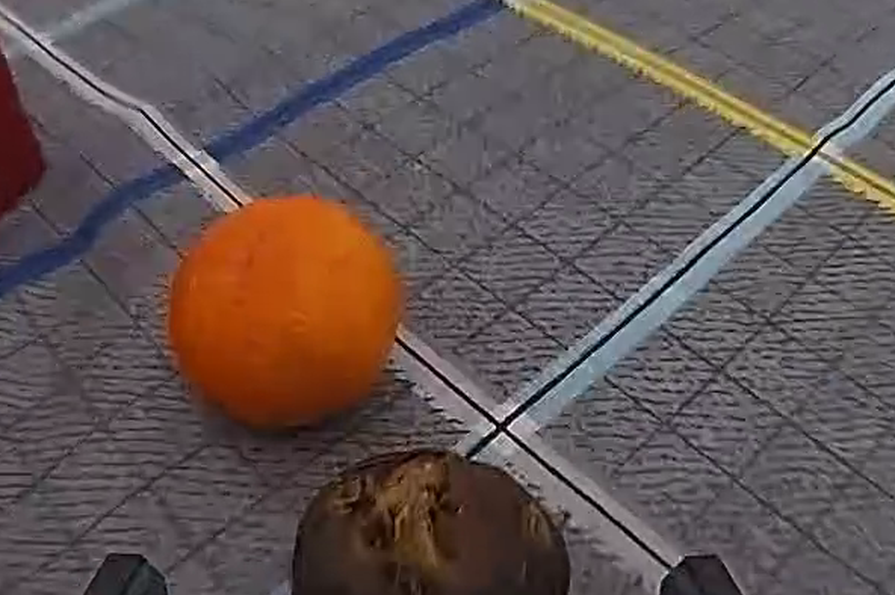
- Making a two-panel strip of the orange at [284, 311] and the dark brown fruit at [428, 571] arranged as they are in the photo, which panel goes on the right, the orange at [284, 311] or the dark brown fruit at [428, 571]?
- The dark brown fruit
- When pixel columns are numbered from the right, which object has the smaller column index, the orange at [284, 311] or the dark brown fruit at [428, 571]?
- The dark brown fruit
